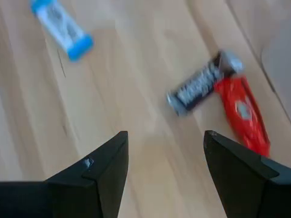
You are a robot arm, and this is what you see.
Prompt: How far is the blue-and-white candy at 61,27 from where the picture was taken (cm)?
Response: 24.6 centimetres

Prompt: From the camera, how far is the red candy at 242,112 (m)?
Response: 0.186 metres

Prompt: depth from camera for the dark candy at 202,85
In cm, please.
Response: 20.8 centimetres

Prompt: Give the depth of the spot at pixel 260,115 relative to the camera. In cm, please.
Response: 18.5 centimetres

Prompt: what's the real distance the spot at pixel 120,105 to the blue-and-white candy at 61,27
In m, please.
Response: 0.124 metres

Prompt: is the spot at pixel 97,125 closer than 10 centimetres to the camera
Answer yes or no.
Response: No

